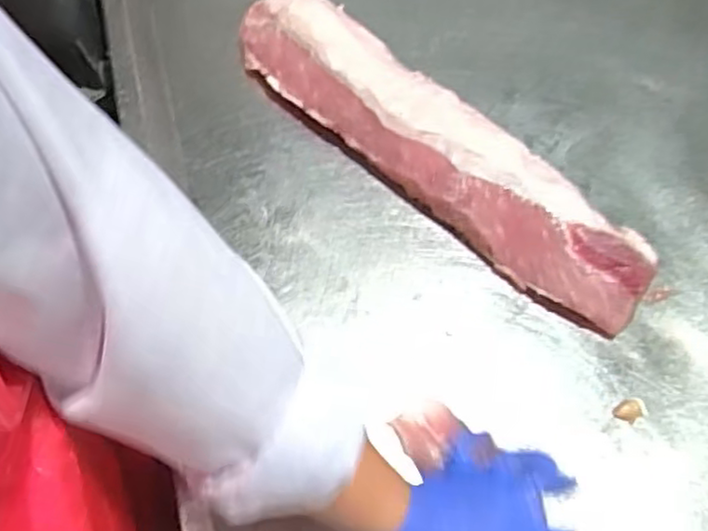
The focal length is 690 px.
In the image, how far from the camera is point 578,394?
0.58m

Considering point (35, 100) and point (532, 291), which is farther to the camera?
point (532, 291)

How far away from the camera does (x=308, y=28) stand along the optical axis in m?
0.70

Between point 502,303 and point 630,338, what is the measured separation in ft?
0.38

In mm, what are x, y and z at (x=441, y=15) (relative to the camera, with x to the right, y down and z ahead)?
(101, -291, 807)

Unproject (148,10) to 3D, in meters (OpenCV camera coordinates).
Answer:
(-0.230, -0.284, 0.766)

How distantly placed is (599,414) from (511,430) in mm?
78

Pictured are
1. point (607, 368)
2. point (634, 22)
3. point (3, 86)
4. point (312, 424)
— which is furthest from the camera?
point (634, 22)

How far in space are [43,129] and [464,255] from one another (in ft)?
1.46

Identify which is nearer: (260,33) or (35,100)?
(35,100)

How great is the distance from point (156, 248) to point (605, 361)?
43.8 centimetres

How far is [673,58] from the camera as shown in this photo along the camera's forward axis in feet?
2.58

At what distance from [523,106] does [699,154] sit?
0.18 meters

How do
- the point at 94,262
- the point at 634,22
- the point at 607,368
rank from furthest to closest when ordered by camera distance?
1. the point at 634,22
2. the point at 607,368
3. the point at 94,262

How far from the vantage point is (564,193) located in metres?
0.62

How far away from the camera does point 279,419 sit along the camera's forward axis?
372mm

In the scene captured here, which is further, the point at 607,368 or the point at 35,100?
the point at 607,368

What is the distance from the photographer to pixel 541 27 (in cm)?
79.8

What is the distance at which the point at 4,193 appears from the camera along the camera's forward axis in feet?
0.82

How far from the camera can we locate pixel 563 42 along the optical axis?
2.592 feet

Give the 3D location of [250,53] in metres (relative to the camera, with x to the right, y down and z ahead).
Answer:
(-0.112, -0.228, 0.741)

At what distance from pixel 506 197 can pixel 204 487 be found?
0.37 m

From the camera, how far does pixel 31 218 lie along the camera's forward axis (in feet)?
0.86
